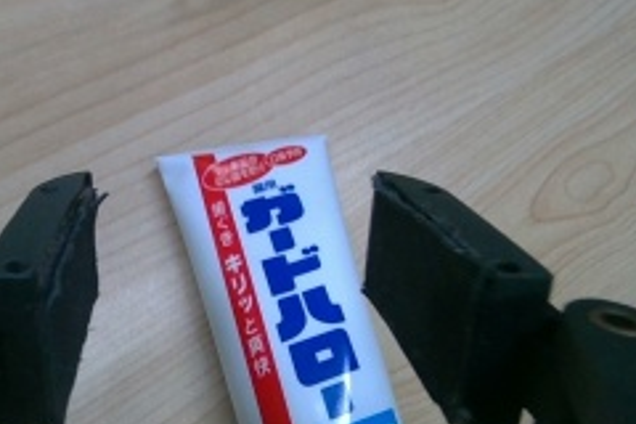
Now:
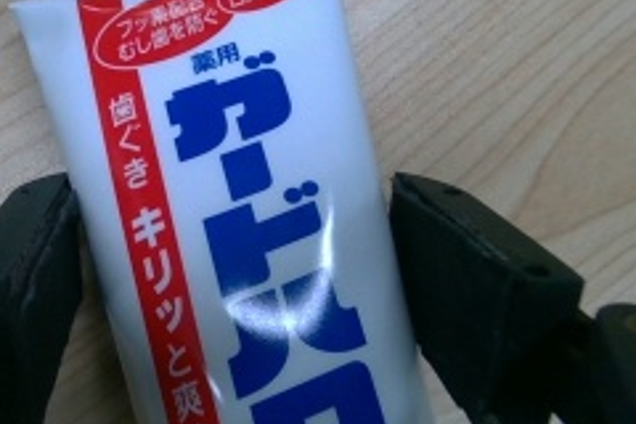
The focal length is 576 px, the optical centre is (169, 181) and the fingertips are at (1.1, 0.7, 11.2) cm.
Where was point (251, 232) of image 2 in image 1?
[286, 267]
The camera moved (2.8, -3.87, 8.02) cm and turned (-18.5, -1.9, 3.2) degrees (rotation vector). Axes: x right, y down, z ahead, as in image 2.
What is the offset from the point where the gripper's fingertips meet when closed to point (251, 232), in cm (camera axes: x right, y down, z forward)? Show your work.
Same point in image 1: (286, 267)
Lens distortion: small
Without the rotation = (286, 267) rotated by (18.5, 1.9, -3.2) degrees = (306, 72)
Shift in y = 72 - 232 = -160 px
Pixels from centre = 72 - 181 = -109 px
Depth = (focal length * move down - pixels from centre * move ahead) / shift = (576 * (-3.87) - (-109) * 8.02) / (-160) = (-2229.12 - (-874.18)) / (-160) = -1354.94 / (-160) = 8.5 cm
Right of the camera = (x - centre x) * depth / focal length = (251 - 169) * 8.5 / 576 = 1.2 cm
Down from the camera = (y - centre y) * depth / focal length = (232 - 181) * 8.5 / 576 = 0.8 cm
From the fingertips = (right, down, depth) - fingertips = (1.2, 0.8, 8.5) - (1.1, 0.7, 11.2) = (0.1, 0.1, -2.7) cm
Is that point where the fingertips would close? maybe
